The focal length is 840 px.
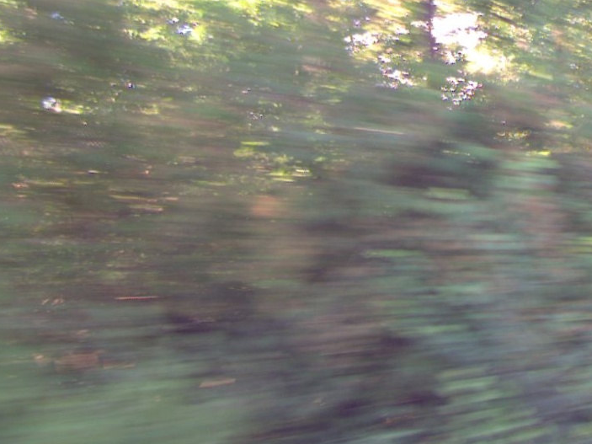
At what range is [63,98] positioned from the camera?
382 cm

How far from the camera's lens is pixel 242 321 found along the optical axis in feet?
14.3

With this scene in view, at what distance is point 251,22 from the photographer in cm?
416

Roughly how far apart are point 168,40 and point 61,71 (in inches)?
19.9

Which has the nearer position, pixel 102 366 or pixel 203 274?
pixel 203 274

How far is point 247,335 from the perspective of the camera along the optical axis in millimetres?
3991

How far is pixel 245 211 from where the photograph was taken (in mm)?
4046

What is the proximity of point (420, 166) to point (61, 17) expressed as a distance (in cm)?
168

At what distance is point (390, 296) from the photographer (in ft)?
11.1

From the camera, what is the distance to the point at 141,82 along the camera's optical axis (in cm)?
388

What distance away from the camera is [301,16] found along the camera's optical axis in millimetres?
3560

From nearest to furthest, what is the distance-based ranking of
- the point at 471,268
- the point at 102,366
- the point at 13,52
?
1. the point at 471,268
2. the point at 13,52
3. the point at 102,366

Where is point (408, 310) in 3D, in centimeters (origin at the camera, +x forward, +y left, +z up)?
(326, -44, -33)

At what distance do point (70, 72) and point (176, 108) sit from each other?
0.47 meters

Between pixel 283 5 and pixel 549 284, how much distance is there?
1.58 meters

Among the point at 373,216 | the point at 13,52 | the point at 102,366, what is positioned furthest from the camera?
the point at 102,366

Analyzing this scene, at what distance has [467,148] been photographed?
368 cm

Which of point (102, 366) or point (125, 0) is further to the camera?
point (102, 366)

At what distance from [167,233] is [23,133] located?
716 millimetres

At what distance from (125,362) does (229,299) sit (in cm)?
231

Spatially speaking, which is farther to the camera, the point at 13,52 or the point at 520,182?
the point at 520,182

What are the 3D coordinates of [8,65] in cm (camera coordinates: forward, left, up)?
(332, 105, 56)

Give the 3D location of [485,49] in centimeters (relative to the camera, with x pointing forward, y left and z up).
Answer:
(385, -89, 78)
